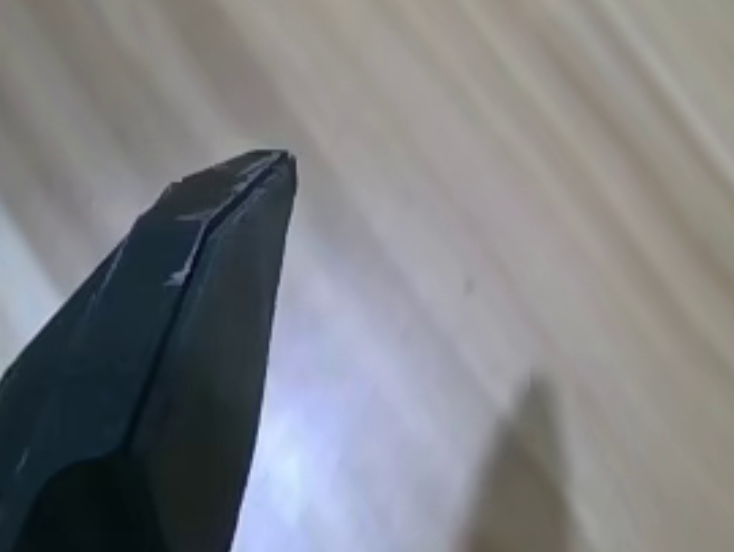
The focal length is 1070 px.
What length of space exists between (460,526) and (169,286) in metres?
0.128

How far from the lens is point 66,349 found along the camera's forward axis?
0.307 ft

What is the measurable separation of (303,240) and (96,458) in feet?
0.455

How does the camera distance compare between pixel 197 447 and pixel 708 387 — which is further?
pixel 708 387

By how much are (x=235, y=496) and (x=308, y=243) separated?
115 millimetres

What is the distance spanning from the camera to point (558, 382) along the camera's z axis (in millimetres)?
223

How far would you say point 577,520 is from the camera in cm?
21.8

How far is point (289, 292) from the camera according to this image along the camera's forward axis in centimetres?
21.8

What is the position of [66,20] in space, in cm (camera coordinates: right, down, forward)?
(-6.0, -5.2, 22.4)

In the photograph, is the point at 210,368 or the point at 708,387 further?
the point at 708,387

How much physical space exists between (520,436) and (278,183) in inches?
4.38

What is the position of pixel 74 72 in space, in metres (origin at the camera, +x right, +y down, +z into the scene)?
(-0.058, -0.041, 0.221)

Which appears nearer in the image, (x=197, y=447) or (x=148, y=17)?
(x=197, y=447)

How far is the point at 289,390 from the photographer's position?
21.4cm

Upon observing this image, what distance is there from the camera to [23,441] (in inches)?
3.36

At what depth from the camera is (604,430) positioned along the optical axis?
0.223 metres

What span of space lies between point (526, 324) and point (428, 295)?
0.021 metres

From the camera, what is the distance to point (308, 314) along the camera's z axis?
0.715 feet

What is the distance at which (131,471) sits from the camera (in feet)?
0.281

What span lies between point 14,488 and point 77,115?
0.486 ft

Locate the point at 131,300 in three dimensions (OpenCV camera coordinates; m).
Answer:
(-0.020, 0.002, 0.098)
